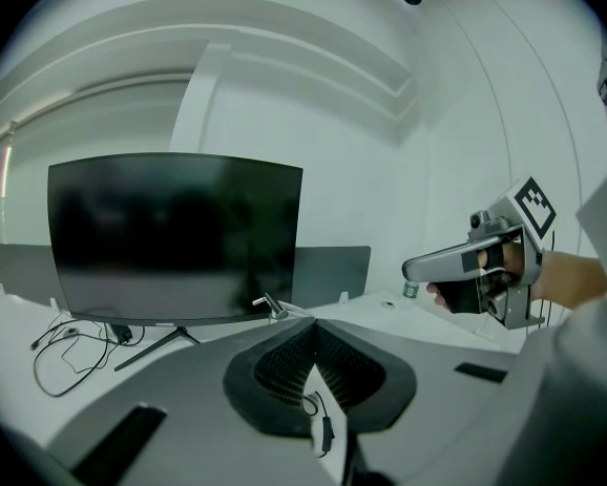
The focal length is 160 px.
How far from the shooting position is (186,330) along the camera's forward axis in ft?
1.24

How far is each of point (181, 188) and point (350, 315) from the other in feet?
2.07

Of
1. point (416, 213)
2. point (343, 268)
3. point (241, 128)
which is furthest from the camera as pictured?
point (416, 213)

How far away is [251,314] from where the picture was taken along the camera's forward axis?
359 mm

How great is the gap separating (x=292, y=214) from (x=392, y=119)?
0.89m

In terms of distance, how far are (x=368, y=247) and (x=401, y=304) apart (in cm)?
32.2

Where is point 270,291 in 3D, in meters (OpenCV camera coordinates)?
(-0.079, 0.114, 0.364)

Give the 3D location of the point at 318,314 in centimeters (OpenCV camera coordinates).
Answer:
(5.5, 26.8, 55.9)

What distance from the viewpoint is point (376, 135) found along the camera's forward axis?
25.81 inches

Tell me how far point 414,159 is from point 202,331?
45.53 inches

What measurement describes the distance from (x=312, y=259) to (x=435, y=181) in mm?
708

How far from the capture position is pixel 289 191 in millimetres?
328

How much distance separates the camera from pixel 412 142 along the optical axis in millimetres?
652

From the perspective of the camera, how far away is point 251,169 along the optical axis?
0.940ft

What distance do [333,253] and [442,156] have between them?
2.369 ft

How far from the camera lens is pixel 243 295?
0.34m

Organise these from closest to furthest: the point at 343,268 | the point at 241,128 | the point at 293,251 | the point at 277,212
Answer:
the point at 277,212 → the point at 293,251 → the point at 241,128 → the point at 343,268

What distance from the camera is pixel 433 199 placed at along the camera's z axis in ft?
2.02

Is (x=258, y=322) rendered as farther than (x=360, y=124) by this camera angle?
No

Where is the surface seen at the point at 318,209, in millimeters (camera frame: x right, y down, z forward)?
(58, -131, 602)

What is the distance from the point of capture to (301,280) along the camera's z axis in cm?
54.7

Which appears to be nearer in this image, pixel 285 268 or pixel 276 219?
pixel 276 219

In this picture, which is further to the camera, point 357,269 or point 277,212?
point 357,269
